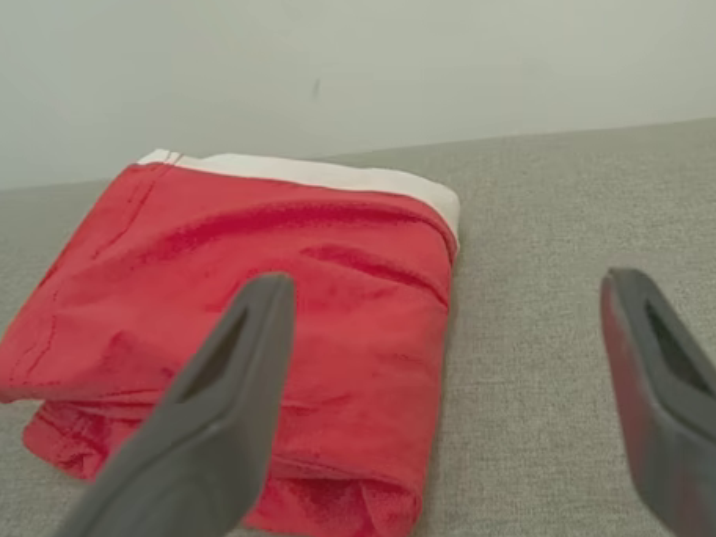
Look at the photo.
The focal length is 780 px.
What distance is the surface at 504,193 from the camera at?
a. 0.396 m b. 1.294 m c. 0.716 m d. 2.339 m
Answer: a
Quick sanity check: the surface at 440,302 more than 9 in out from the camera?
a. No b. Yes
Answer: b
